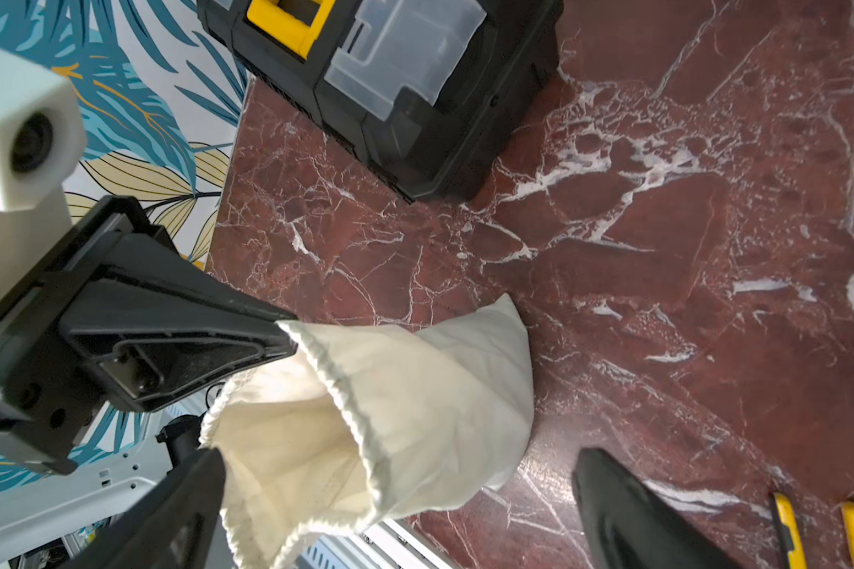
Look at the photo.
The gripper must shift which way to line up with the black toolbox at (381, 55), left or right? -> I'm going with left.
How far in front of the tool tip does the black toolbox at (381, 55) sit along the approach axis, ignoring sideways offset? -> Approximately 27 centimetres.
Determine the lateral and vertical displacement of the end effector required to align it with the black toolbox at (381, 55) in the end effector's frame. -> It's 1 centimetre left and 9 centimetres up.
